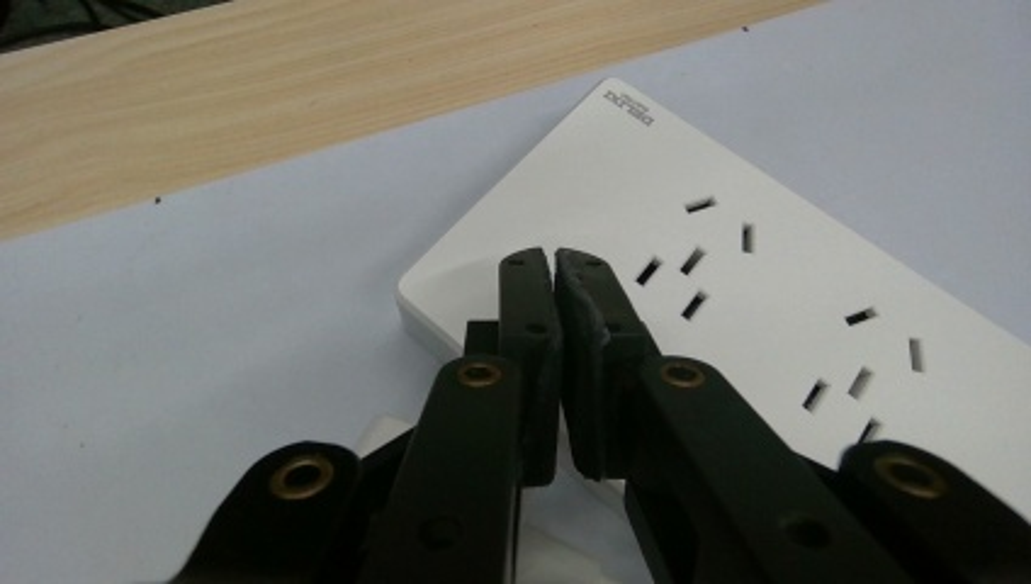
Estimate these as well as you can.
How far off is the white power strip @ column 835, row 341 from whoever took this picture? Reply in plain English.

About 0.116 m.

